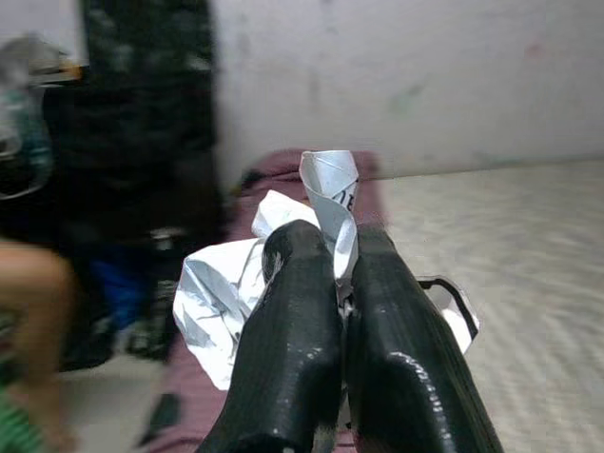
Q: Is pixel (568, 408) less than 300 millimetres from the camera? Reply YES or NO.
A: NO.
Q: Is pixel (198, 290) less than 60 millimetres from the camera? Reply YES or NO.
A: NO.
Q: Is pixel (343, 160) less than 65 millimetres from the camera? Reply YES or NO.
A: NO.
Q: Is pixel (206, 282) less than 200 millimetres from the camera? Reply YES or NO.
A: YES.
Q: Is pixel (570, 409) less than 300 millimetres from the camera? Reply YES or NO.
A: NO.
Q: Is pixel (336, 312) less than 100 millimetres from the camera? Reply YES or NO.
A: YES.
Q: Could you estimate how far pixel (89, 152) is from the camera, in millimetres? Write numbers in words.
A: One thousand two millimetres.
